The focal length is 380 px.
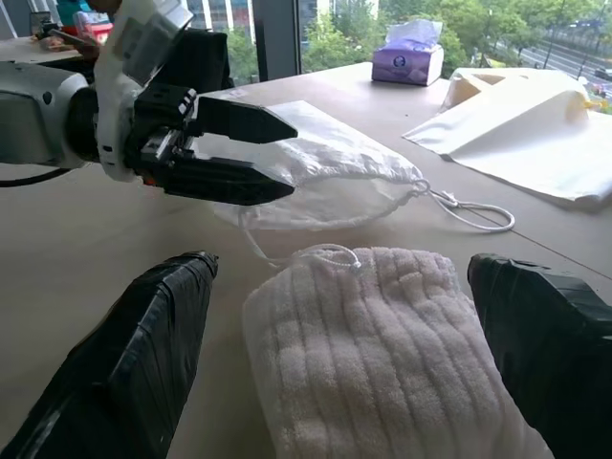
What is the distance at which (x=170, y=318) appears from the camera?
7.1 centimetres

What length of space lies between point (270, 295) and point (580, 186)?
324 mm

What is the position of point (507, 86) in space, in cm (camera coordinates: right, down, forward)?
(27.9, -19.8, 50.6)

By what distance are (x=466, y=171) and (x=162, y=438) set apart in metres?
0.415

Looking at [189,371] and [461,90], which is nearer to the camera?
[189,371]

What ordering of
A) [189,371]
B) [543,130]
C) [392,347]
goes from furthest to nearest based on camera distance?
[543,130] > [392,347] > [189,371]

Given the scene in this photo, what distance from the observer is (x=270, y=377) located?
0.587 feet

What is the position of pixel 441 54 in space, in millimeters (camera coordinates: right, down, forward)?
(267, -341, 713)

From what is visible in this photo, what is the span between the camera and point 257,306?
215 millimetres

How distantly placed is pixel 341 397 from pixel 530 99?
1.554ft

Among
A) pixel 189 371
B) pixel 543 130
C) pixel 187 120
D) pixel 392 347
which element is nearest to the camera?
pixel 189 371

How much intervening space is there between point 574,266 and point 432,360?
0.614 feet

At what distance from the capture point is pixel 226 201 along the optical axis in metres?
0.232

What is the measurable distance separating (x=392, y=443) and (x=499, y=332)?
0.307ft

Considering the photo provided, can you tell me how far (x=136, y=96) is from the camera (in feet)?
0.763

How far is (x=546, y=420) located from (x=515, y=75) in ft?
1.964

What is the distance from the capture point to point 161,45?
21.7cm

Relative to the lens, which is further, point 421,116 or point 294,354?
point 421,116

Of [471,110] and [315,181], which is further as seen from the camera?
[471,110]

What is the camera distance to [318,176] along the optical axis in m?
0.281

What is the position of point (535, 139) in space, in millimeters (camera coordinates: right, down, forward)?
(278, -111, 444)

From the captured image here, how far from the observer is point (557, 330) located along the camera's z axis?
66 millimetres

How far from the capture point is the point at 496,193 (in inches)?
14.57
